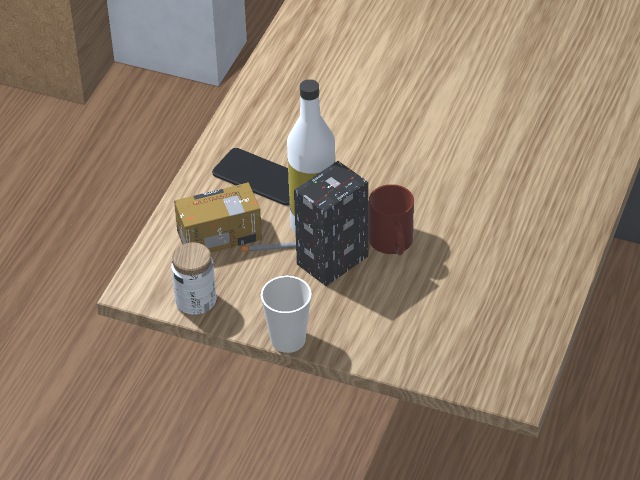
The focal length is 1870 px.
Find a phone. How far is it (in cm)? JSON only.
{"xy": [255, 173], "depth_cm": 316.9}
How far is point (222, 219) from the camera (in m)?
3.008
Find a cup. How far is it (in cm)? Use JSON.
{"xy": [286, 312], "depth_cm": 281.8}
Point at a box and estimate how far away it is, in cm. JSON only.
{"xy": [219, 218], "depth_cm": 300.4}
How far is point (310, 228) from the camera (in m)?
2.934
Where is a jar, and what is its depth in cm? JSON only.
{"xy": [193, 278], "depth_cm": 289.4}
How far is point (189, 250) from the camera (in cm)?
291.0
